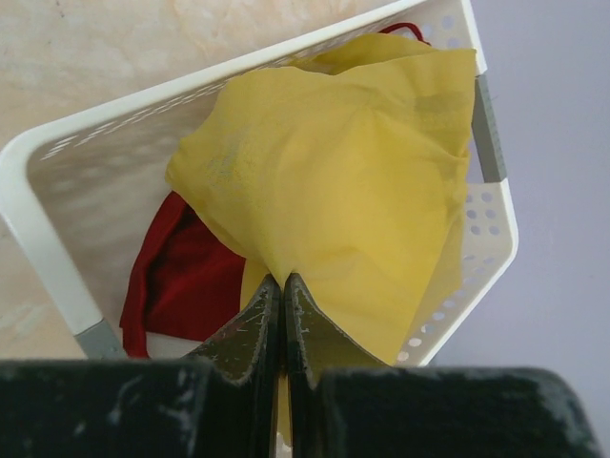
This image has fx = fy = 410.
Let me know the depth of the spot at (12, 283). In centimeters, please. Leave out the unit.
19.0
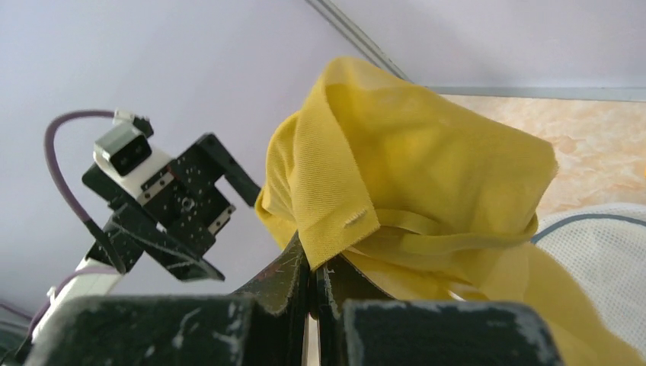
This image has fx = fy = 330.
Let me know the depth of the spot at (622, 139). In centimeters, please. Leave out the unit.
43.7
